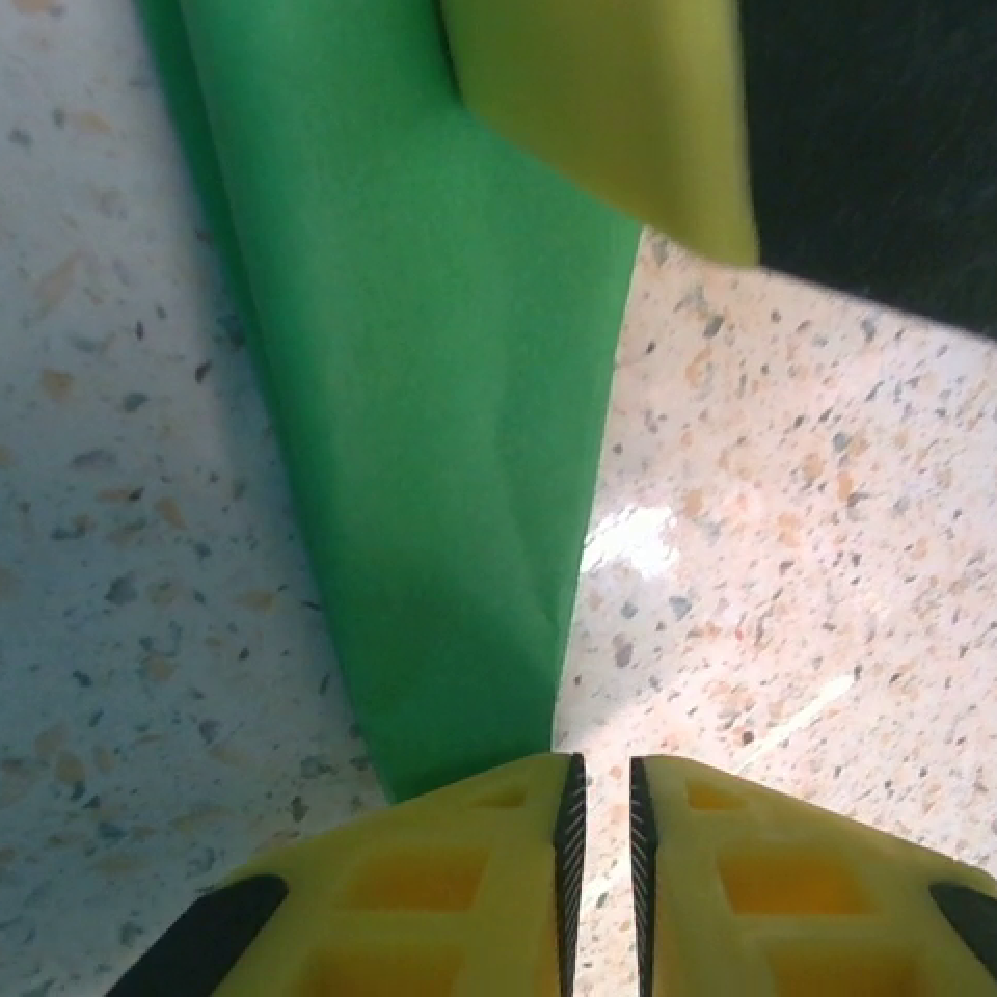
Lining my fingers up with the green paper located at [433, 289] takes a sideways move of 0.018 m left.
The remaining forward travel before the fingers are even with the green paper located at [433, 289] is 0.013 m.
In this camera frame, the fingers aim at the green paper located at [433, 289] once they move up.
